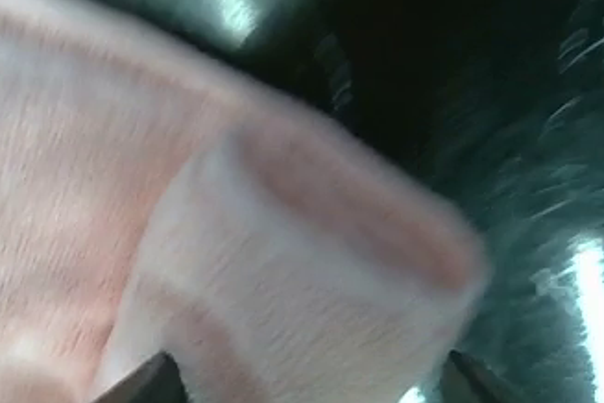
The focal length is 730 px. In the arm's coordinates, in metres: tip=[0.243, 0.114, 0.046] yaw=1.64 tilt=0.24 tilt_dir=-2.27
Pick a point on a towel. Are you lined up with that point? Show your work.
Towel: pixel (0, 193)
Spot straight below the gripper: (312, 368)
Error right in the picture ≈ -0.075 m
Error up in the picture ≈ 0.020 m
Picture right, in the arm's axes = (cos(yaw), sin(yaw)) = (cos(1.64), sin(1.64)) = (-0.069, 0.998)
Picture up, in the arm's axes = (-sin(yaw), cos(yaw)) = (-0.998, -0.069)
Move = error right × picture right + error up × picture up = -0.075 × (-0.069, 0.998) + 0.020 × (-0.998, -0.069) = (-0.015, -0.076) m
Target = tip + move = (0.243, 0.114) + (-0.015, -0.076) = (0.228, 0.038) m
Length of the move = √((-0.015)² + (-0.076)²) = 0.077 m
Lined up (within 0.02 m)? 0.077 ≥ 0.02, so no
